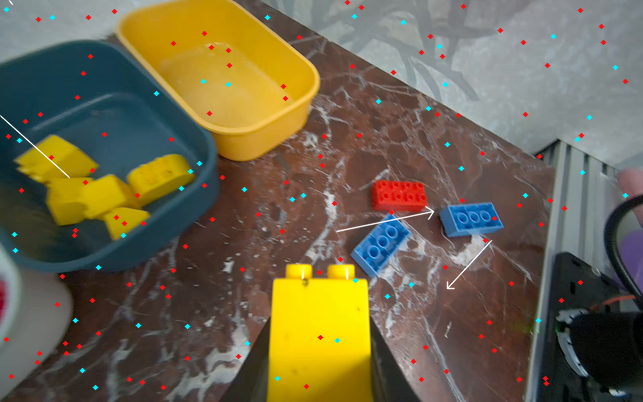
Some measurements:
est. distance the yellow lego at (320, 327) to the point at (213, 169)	18.8 cm
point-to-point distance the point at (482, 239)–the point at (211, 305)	32.6 cm
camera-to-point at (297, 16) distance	51.5 cm
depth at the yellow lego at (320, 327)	7.4 cm
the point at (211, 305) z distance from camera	22.0 cm
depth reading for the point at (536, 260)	28.6 cm
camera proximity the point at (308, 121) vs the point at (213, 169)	The point at (213, 169)
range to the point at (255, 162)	29.6 cm
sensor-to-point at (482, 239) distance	29.0 cm
